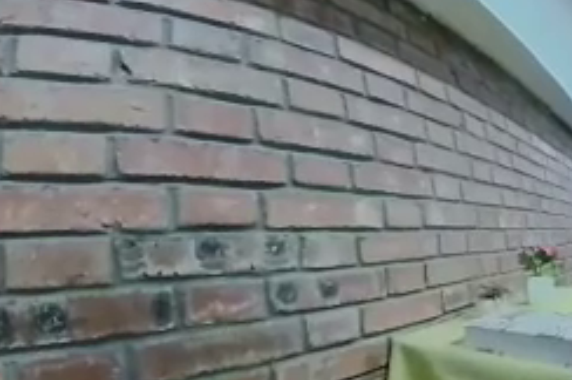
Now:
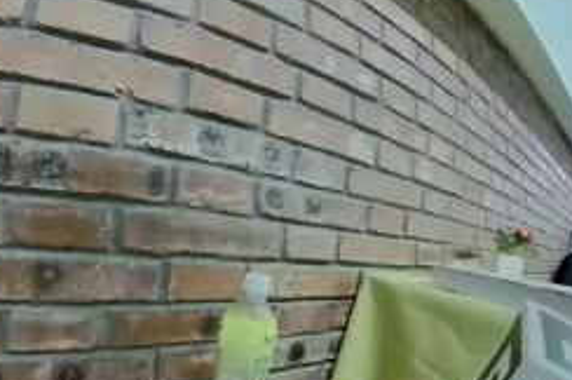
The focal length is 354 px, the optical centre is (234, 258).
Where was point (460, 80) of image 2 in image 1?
[452, 108]
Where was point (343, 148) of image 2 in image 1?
[348, 220]
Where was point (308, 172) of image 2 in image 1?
[317, 255]
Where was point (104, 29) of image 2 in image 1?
[77, 162]
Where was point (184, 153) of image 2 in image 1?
[185, 273]
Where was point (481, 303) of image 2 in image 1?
[521, 363]
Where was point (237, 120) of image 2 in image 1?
[234, 224]
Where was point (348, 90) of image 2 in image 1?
[341, 157]
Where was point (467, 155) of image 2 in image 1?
[474, 182]
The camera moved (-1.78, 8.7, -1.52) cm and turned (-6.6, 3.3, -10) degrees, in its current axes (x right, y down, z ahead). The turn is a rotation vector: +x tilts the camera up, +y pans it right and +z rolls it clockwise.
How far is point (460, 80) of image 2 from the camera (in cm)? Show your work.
Same point in image 1: (452, 108)
Lens distortion: too large to triangulate
Depth by eye ≈ 72.1 cm
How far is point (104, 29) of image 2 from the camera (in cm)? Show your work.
Same point in image 1: (77, 162)
Lens distortion: too large to triangulate
Depth by eye ≈ 34.6 cm
